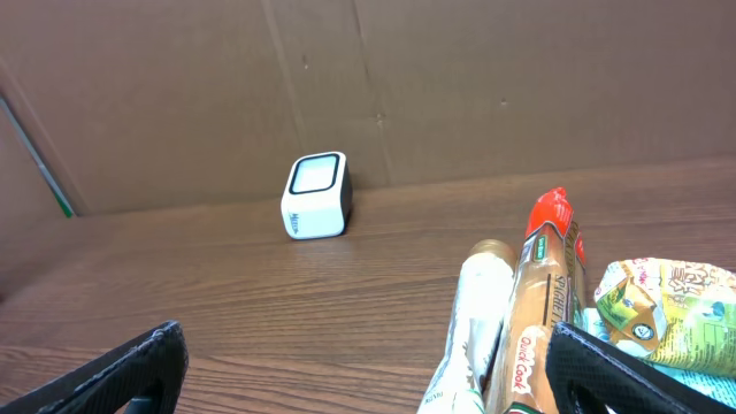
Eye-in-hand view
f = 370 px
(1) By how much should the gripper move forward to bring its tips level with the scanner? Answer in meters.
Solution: That'd be 0.413 meters.
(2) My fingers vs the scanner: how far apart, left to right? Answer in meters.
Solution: Around 0.074 meters left.
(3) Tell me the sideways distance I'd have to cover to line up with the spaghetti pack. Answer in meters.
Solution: My estimate is 0.120 meters right.
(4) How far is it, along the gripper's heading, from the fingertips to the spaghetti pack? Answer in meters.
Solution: Approx. 0.131 meters.
